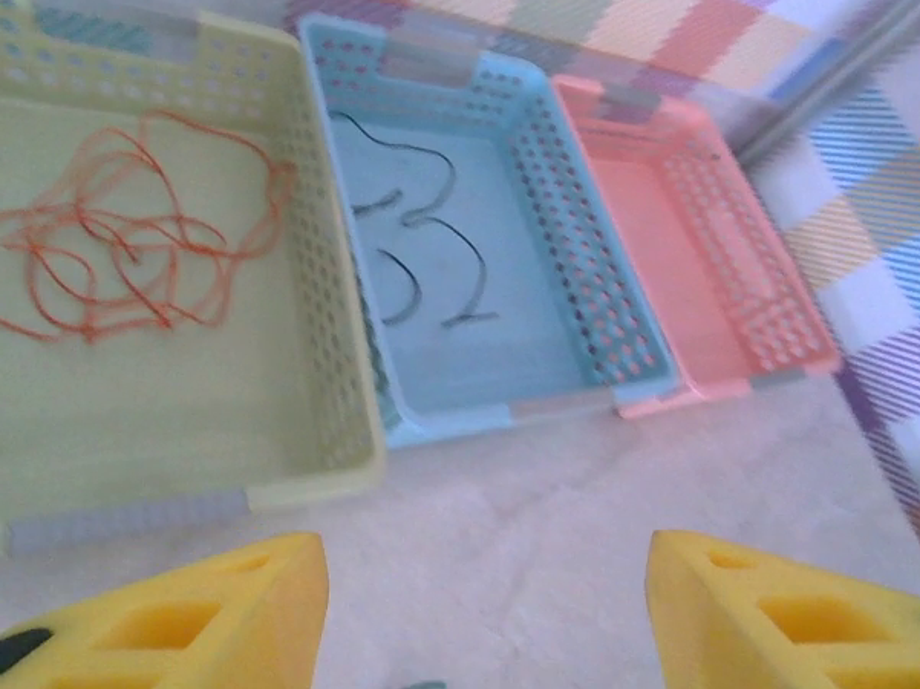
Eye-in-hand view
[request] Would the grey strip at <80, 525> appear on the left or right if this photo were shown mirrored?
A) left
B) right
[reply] B) right
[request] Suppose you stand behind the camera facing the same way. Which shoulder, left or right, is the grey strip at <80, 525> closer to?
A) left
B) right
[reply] A) left
